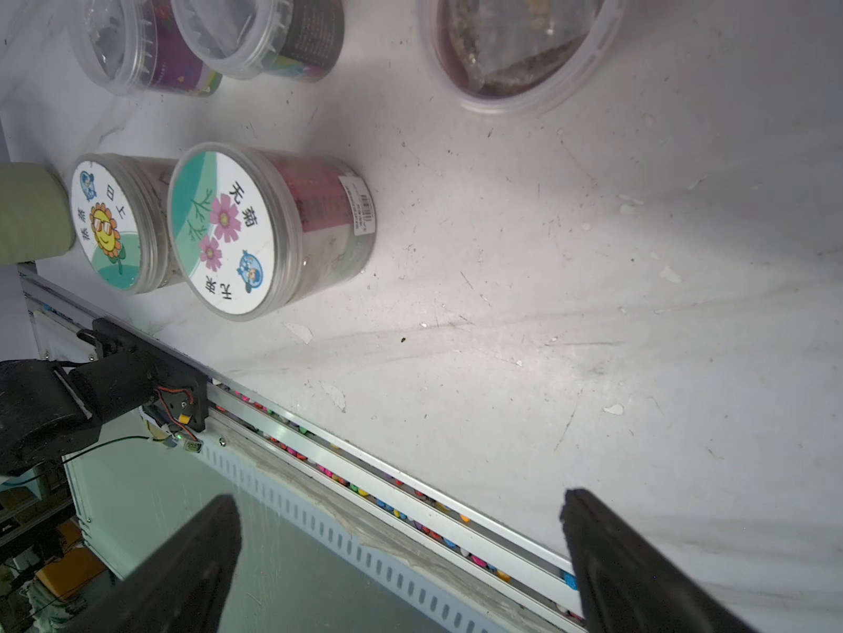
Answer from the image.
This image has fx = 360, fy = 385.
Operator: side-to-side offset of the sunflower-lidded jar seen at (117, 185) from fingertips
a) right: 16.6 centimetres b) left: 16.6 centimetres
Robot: b)
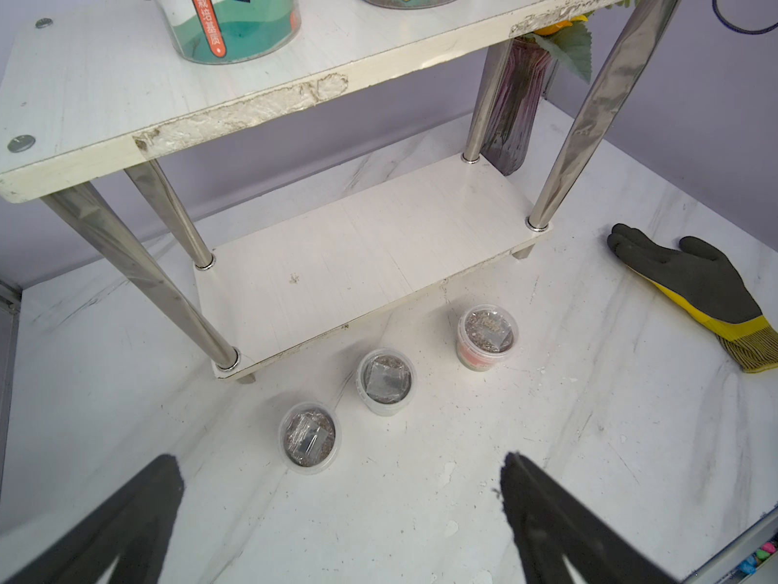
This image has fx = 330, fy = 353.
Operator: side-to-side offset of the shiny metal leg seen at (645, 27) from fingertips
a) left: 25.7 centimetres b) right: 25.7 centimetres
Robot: b)
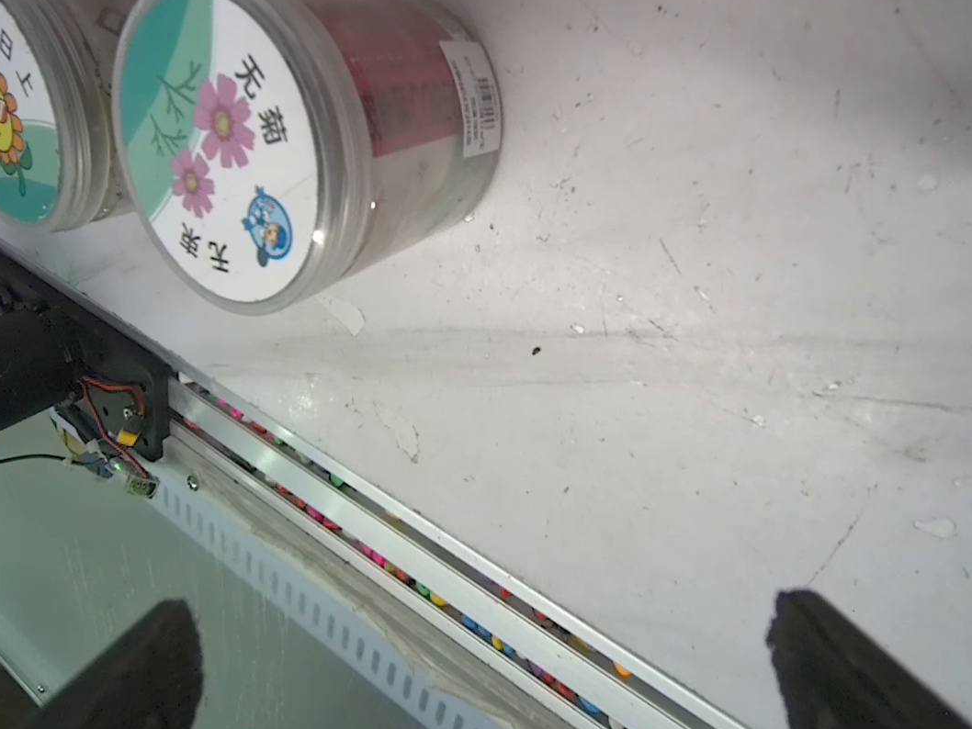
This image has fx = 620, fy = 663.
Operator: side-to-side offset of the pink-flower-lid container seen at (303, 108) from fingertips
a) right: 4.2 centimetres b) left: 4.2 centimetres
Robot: b)
